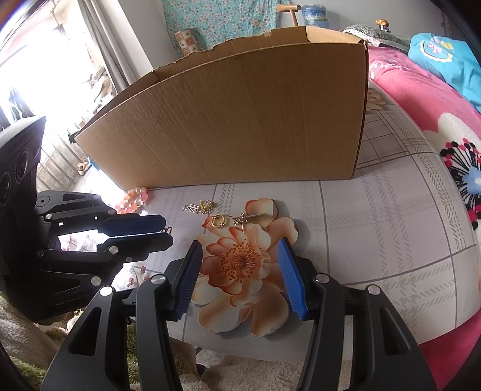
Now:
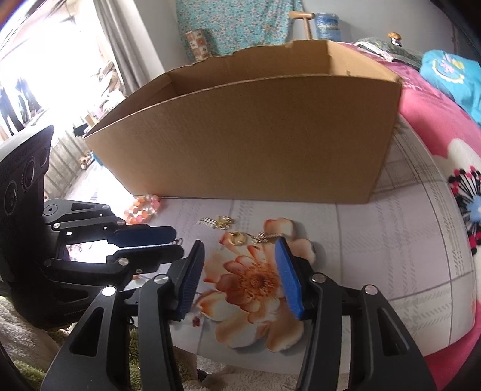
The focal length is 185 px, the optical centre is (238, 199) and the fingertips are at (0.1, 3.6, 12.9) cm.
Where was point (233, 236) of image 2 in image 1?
[215, 219]
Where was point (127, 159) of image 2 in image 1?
[114, 153]
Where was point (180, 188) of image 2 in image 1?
[167, 178]
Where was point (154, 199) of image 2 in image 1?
[142, 191]
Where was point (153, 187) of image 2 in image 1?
[142, 180]
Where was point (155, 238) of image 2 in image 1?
[145, 226]
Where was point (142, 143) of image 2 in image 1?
[126, 134]
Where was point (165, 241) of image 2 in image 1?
[154, 229]
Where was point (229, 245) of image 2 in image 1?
[211, 228]
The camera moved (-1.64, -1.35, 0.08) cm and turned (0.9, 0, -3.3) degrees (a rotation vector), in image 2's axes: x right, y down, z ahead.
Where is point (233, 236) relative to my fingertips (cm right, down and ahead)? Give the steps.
Match in image 1: (215, 219)
Lens distortion: small
Corrected for the turn = (215, 219) rotated by (-0.9, 0, 3.3) degrees = (214, 221)
Parallax in x = 214 - 233 = -19 px
Pixels from centre = 214 - 238 = -24 px
Depth = (focal length * move right - pixels from centre * move ahead) / parallax = (185 * (-1.64) - (-24) * 0.08) / (-19) = (-303.4 - (-1.92)) / (-19) = -301.48 / (-19) = 15.9 cm
Right of the camera = (x - centre x) * depth / focal length = (233 - 238) * 15.9 / 185 = -0.4 cm
Down from the camera = (y - centre y) * depth / focal length = (236 - 199) * 15.9 / 185 = 3.2 cm
From the fingertips = (right, down, depth) - fingertips = (-0.4, 3.2, 15.9) - (0.1, 3.6, 12.9) = (-0.5, -0.4, 3.0) cm
Between the fingers? no
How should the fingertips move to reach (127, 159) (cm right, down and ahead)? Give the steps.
Match in image 1: (114, 153)
Lens distortion: too large to triangulate
Estimated depth ≈ 16.5 cm
Right of the camera ≈ -11.6 cm
Down from the camera ≈ -4.1 cm
From the fingertips = (right, down, depth) - fingertips = (-11.6, -4.1, 16.5) - (0.1, 3.6, 12.9) = (-11.7, -7.7, 3.6) cm
Between the fingers? no
